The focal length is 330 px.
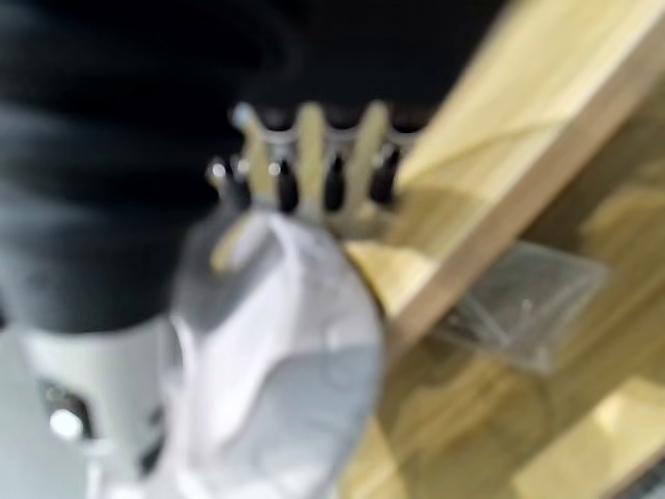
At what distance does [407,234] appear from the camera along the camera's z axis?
0.14m

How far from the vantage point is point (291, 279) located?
118 mm

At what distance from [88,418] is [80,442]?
10mm

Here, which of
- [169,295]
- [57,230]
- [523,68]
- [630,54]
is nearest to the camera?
[57,230]

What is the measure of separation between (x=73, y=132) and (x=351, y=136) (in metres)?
0.07

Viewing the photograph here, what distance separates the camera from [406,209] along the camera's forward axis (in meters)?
0.15

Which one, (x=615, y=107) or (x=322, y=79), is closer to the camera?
(x=322, y=79)

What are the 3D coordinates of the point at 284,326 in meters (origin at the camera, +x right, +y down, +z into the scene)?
(-0.012, 0.022, 0.115)

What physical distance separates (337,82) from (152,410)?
0.10m

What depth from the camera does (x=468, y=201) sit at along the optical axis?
129 millimetres

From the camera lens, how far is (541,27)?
136 mm

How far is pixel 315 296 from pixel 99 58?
0.09 m

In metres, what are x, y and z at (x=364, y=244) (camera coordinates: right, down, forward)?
(0.023, -0.010, 0.156)

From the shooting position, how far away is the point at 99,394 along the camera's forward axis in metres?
0.08

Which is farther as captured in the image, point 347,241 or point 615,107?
point 347,241

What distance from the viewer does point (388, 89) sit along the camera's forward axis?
0.215 ft

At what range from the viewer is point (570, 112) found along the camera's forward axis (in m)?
0.11

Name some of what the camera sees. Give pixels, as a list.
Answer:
- inner grey-lilac slipper (282, 333)
